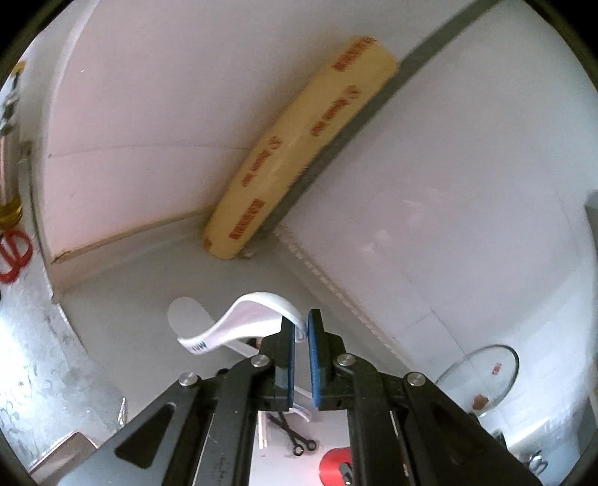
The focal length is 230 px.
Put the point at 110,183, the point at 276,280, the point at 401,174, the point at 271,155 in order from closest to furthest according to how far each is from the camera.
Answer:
the point at 110,183 < the point at 271,155 < the point at 401,174 < the point at 276,280

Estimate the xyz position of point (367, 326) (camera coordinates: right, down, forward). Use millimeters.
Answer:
(162, 165, 504)

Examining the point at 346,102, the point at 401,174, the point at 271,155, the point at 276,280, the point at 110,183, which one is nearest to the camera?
the point at 110,183

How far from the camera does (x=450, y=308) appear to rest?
436 mm

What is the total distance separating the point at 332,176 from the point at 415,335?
422mm

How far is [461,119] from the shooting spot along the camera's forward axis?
12.08 inches

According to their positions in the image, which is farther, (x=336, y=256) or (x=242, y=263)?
(x=336, y=256)

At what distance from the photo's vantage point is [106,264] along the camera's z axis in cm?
24.0

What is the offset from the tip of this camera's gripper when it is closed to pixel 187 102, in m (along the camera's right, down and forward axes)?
(-0.113, -0.191, 0.045)

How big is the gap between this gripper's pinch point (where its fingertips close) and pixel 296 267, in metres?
0.390

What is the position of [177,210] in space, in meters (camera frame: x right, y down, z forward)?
(-0.199, -0.074, 0.336)

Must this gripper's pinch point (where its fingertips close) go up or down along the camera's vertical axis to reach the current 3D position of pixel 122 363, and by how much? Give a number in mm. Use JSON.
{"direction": "down", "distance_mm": 91}

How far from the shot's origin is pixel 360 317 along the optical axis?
50.6 cm

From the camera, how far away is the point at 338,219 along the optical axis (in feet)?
1.557

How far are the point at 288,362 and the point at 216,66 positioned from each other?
0.252m

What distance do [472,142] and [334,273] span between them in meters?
0.421

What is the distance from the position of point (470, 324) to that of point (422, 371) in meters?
0.189

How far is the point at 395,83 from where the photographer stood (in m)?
0.261

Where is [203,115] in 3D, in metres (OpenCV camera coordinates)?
(-0.109, -0.161, 0.211)

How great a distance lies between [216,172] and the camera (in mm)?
342

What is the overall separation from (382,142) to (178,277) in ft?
1.448

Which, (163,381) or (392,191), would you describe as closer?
(163,381)

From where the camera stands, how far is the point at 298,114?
268 mm

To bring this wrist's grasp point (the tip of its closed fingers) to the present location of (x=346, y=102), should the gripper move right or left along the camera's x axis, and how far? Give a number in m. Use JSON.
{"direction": "right", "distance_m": 0.064}

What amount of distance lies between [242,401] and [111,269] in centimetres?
31.3

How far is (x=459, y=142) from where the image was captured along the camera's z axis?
0.328m

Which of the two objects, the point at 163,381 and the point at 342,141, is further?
the point at 342,141
